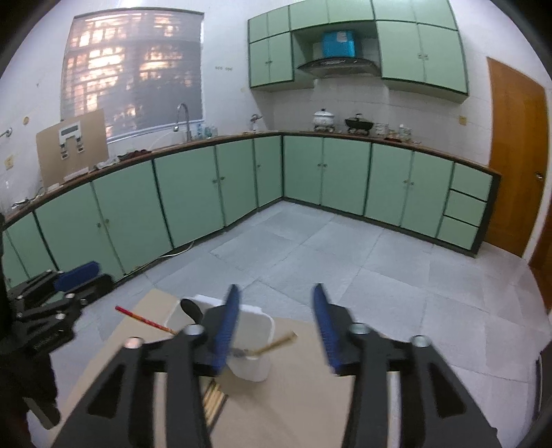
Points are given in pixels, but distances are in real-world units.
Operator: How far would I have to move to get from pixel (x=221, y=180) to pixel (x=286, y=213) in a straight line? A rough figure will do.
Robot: The direct distance between pixel (x=221, y=180) and pixel (x=286, y=213) works out to 0.8 meters.
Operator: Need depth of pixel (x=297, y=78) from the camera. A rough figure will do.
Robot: Pixel (x=297, y=78) lies at roughly 1.8 meters from the camera.
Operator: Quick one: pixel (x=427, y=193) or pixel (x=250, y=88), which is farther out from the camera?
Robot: Comparing how far pixel (x=250, y=88) and pixel (x=427, y=193) are from the camera, the farther is pixel (x=250, y=88).
